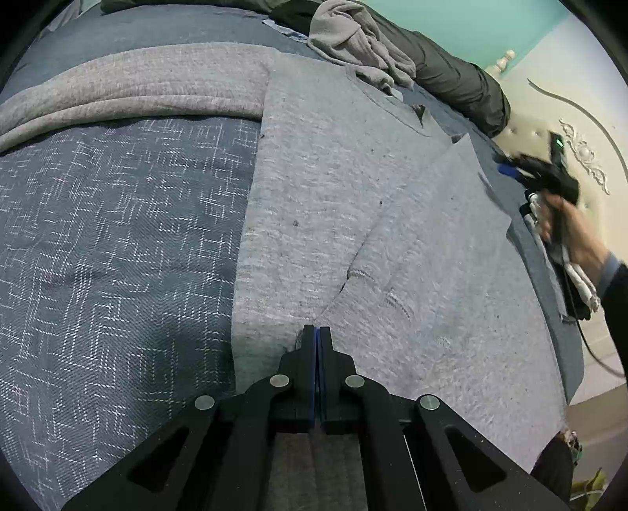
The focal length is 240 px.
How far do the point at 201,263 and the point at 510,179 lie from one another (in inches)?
37.93

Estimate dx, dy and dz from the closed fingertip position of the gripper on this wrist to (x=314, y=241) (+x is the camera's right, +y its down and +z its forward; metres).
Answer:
(0.000, -0.050, 0.001)

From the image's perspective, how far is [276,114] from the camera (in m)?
0.149

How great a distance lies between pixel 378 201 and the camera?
173 mm

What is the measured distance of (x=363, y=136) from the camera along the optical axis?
8.04 inches

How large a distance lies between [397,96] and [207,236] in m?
0.496

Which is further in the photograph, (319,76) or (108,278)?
(319,76)

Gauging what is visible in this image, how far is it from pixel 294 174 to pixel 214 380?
0.389 ft

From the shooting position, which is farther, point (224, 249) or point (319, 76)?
point (319, 76)

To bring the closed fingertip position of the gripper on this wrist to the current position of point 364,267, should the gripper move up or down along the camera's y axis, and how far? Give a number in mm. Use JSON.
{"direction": "up", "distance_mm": 36}

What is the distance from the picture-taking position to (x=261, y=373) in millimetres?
94

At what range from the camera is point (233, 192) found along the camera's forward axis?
13.3 cm

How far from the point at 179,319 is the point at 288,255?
0.060m

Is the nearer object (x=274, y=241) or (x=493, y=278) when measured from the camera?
(x=274, y=241)

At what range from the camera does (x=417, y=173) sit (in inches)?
8.95

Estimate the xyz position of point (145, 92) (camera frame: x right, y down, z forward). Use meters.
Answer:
(-0.119, -0.125, 0.105)

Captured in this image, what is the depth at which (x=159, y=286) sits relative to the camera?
96 millimetres

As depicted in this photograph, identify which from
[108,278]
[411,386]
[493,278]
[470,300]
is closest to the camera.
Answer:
[108,278]

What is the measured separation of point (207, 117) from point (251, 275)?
5.07 inches

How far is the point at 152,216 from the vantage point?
0.348ft

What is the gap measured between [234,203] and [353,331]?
0.097 metres

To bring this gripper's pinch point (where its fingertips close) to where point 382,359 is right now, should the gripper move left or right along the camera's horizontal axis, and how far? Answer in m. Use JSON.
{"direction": "right", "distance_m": 0.037}

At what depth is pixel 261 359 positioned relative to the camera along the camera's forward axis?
0.318 ft

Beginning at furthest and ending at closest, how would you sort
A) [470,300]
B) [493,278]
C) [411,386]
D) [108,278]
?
[493,278] → [470,300] → [411,386] → [108,278]

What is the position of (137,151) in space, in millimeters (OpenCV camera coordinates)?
(-112, -75, 110)

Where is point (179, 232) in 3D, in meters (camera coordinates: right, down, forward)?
(-0.070, -0.019, 0.111)

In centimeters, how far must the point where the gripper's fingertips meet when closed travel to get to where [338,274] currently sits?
3.5
